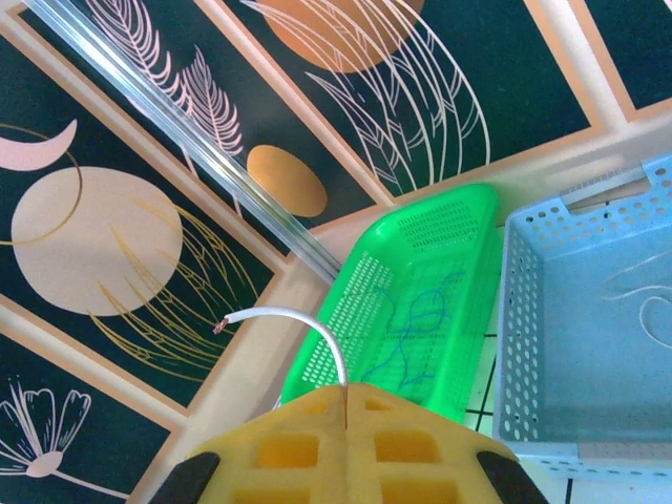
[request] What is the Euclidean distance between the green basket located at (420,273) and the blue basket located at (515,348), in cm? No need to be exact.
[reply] 30
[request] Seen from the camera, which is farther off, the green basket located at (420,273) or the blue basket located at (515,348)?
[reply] green basket
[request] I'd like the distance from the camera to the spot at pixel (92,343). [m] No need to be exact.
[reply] 0.65
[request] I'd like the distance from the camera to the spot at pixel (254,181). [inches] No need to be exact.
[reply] 33
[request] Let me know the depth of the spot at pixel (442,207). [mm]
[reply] 627
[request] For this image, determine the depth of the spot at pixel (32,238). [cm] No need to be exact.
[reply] 62
